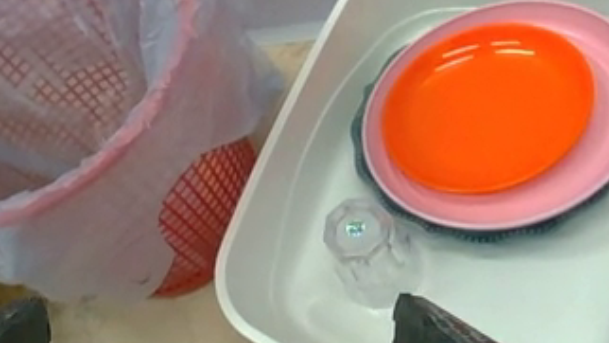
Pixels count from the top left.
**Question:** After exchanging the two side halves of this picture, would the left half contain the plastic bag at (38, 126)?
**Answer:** no

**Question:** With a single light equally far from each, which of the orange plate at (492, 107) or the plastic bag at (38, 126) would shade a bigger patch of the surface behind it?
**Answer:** the plastic bag

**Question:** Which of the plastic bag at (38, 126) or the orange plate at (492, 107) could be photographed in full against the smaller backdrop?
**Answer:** the orange plate

